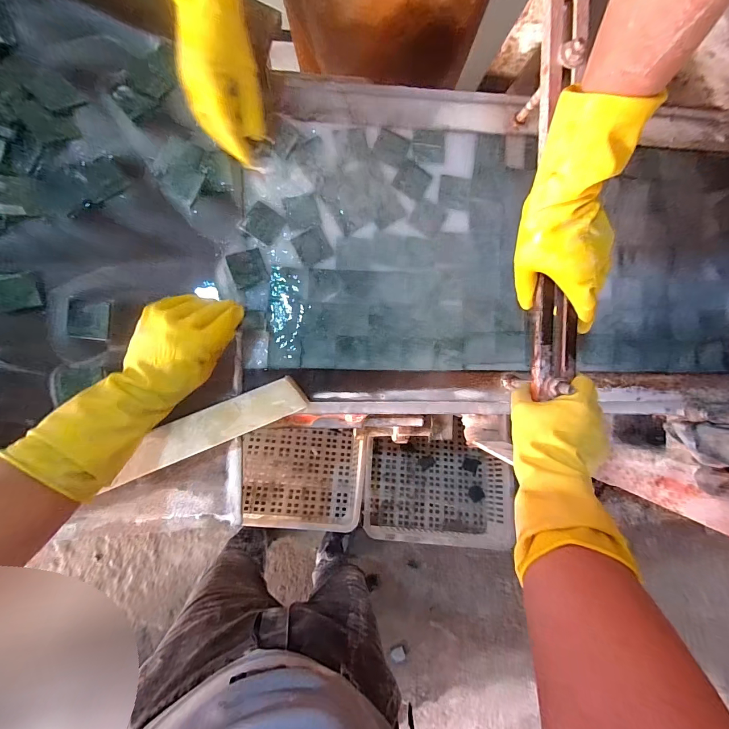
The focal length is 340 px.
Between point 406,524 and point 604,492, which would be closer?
point 406,524

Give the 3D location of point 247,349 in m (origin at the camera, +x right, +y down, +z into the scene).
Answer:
(-0.165, -0.021, 0.484)

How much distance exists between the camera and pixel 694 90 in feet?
1.883

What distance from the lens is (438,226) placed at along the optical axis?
1.638 ft

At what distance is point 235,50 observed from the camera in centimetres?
37.4

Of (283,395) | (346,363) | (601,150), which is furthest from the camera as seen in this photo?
(346,363)

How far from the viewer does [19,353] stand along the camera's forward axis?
42.9 cm

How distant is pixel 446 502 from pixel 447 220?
0.837 meters

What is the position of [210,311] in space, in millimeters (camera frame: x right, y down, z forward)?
(-190, -65, 420)

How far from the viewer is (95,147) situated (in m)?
0.425

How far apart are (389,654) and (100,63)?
155.8cm

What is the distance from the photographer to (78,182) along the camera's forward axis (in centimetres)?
42.5

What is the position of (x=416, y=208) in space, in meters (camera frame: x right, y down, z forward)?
(0.075, -0.226, 0.496)

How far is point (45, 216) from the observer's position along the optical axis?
1.385 feet

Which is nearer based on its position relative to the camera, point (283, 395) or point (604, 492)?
point (283, 395)

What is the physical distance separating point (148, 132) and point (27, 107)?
4.66 inches

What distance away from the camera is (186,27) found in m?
0.354

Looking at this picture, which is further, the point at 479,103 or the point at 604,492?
the point at 604,492

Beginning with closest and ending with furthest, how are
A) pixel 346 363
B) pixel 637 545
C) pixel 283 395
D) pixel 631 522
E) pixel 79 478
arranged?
pixel 79 478 < pixel 283 395 < pixel 346 363 < pixel 631 522 < pixel 637 545

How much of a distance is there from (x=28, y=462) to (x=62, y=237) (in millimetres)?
283

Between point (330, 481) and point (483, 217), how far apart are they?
80.9cm

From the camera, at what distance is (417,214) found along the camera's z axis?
19.56 inches

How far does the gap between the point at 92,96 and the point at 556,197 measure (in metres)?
0.555
